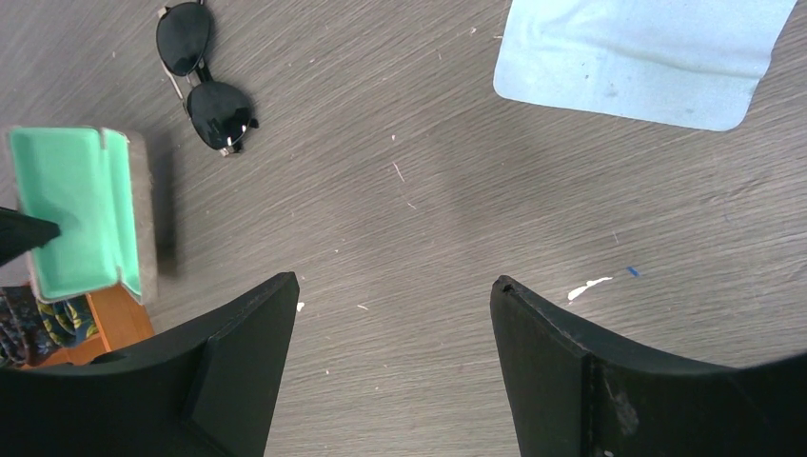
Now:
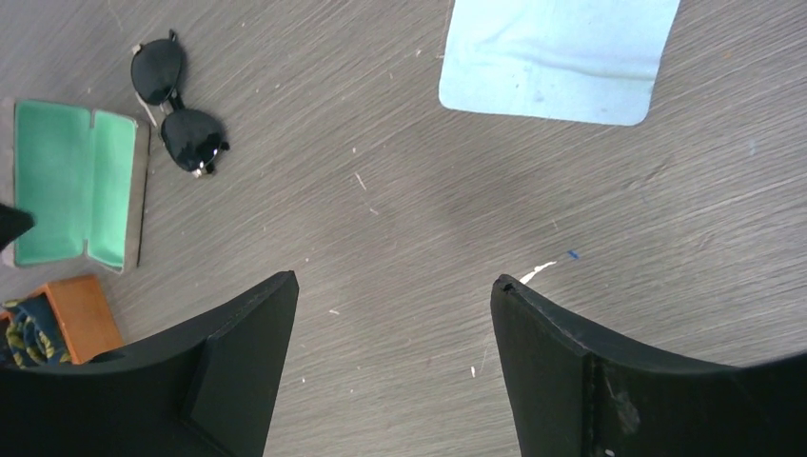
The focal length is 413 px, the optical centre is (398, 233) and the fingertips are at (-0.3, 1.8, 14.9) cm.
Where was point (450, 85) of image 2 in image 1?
[507, 71]
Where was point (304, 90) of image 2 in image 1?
[341, 67]
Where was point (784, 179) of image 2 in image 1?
out of view
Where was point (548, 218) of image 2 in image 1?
[608, 229]
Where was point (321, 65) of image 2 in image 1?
[361, 39]
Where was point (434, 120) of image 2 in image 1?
[486, 110]
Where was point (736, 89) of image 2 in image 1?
out of view
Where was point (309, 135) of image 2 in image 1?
[345, 117]
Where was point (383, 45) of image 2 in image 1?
[433, 20]
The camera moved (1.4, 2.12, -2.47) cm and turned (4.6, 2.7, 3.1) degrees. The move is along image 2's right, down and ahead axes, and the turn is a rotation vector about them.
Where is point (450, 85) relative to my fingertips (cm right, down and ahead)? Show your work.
Match in image 1: (507, 71)
Lens distortion: small
Without the rotation = (507, 71) rotated by (-4.6, -2.7, -3.1) degrees = (476, 105)
Parallax in x = 476 - 450 = 26 px
Pixels from centre = 476 - 398 = 78 px
Depth = (focal length * move right - pixels from centre * move ahead) / parallax = (413 * 1.4 - 78 * (-2.47)) / 26 = (578.2 - (-192.66)) / 26 = 770.86 / 26 = 29.6 cm
Right of the camera = (x - centre x) * depth / focal length = (450 - 398) * 29.6 / 413 = 3.7 cm
Down from the camera = (y - centre y) * depth / focal length = (85 - 233) * 29.6 / 413 = -10.6 cm
Offset = (right, down, depth) - fingertips = (3.7, -10.6, 29.6) - (-0.3, 1.8, 14.9) = (4.0, -12.4, 14.7) cm
Between the fingers? no
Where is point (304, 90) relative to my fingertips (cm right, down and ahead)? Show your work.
Match in image 1: (341, 67)
Lens distortion: small
Without the rotation = (341, 67) rotated by (-4.6, -2.7, -3.1) degrees = (315, 107)
Parallax in y = 107 - 90 = 17 px
Pixels from centre = 107 - 233 = -126 px
Depth = (focal length * move down - pixels from centre * move ahead) / parallax = (413 * 2.12 - (-126) * (-2.47)) / 17 = (875.56 - 311.22) / 17 = 564.34 / 17 = 33.2 cm
Right of the camera = (x - centre x) * depth / focal length = (304 - 398) * 33.2 / 413 = -7.6 cm
Down from the camera = (y - centre y) * depth / focal length = (90 - 233) * 33.2 / 413 = -11.5 cm
Offset = (right, down, depth) - fingertips = (-7.6, -11.5, 33.2) - (-0.3, 1.8, 14.9) = (-7.3, -13.3, 18.3) cm
Between the fingers? no
